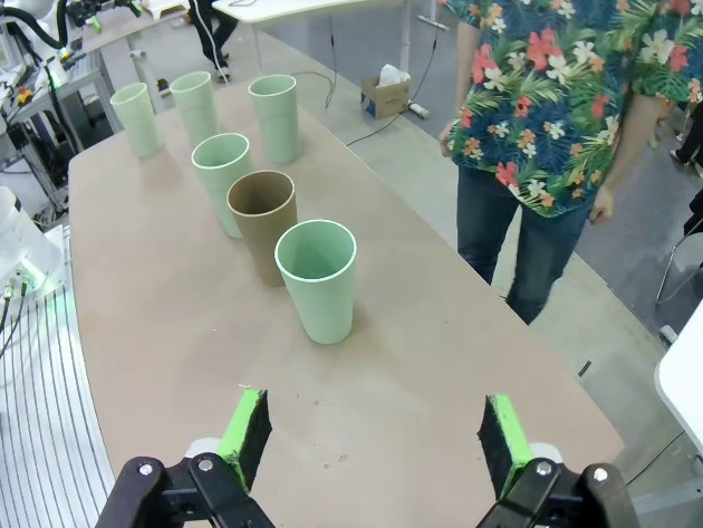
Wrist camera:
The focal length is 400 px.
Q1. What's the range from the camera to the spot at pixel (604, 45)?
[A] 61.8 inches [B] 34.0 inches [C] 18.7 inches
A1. C

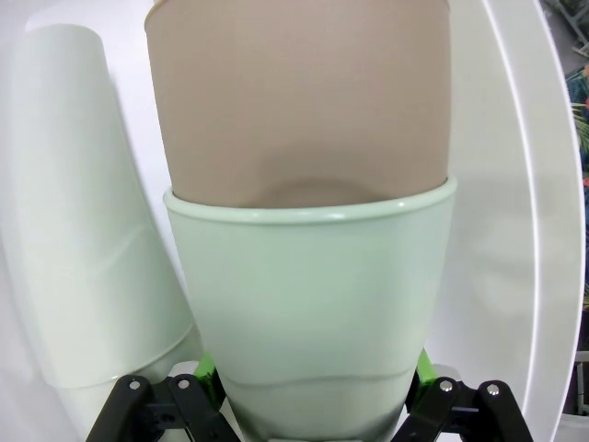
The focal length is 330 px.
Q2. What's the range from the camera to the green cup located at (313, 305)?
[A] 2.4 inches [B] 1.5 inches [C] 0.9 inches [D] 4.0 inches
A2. A

